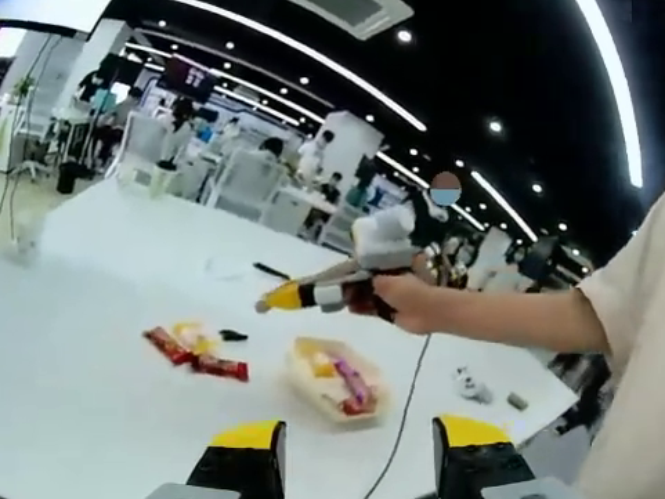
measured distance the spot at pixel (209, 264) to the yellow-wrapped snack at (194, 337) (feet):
1
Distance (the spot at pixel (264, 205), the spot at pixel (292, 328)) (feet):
6
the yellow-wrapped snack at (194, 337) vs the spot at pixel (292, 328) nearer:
yellow-wrapped snack at (194, 337)
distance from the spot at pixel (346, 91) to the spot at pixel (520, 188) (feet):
12
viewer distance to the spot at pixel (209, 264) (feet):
2
